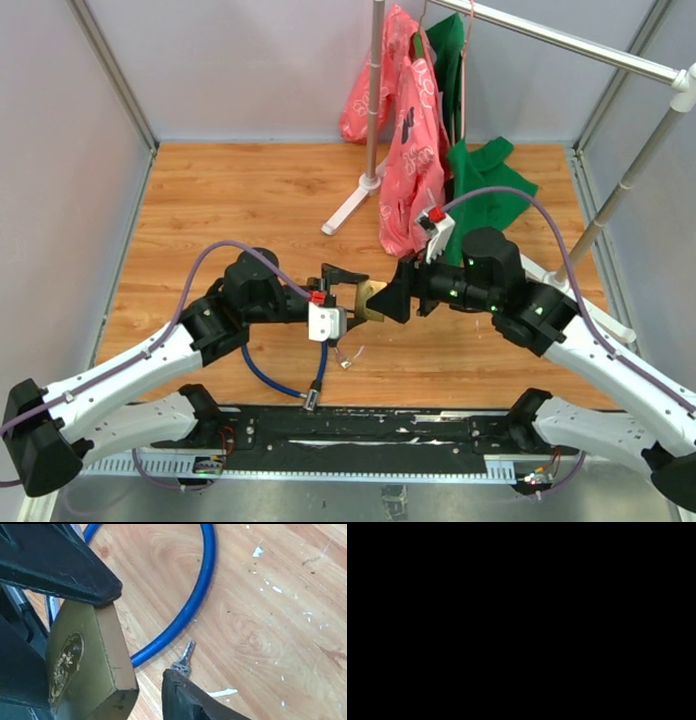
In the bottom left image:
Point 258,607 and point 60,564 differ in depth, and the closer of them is point 60,564.
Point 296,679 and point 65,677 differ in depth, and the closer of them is point 65,677.
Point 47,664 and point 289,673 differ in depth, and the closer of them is point 47,664.
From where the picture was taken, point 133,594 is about 0.437 m away.
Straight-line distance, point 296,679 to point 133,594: 0.182 m.
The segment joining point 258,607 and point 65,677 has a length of 0.266 m.
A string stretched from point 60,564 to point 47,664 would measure 0.056 m.
